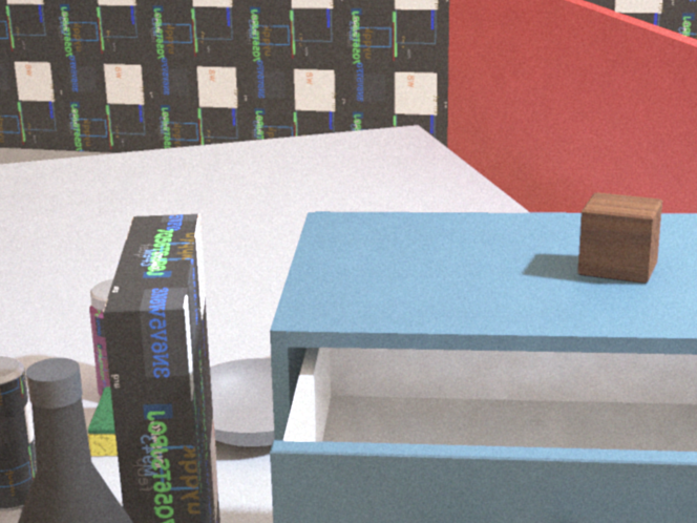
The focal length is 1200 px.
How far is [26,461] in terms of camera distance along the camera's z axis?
3.526ft

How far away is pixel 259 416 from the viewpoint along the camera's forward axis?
48.54 inches

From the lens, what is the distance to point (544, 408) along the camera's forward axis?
0.82 meters

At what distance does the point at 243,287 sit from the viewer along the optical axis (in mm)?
1564

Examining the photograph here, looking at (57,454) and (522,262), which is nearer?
(57,454)

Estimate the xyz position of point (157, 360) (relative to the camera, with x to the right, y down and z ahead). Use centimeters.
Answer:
(-12.5, 6.5, 78.7)

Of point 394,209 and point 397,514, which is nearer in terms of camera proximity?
point 397,514

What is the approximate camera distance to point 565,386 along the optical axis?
0.82 meters

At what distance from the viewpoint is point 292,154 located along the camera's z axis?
2.12 m

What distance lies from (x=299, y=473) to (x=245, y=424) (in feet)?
2.02

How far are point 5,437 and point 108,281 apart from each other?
0.839 ft

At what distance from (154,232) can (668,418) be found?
394 millimetres

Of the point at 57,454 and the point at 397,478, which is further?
the point at 57,454

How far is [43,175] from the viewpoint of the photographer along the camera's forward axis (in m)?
2.04

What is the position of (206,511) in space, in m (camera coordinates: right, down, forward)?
(-0.106, 0.186, 0.890)

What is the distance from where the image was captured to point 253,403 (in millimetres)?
1258

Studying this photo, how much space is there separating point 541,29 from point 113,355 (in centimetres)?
123.6
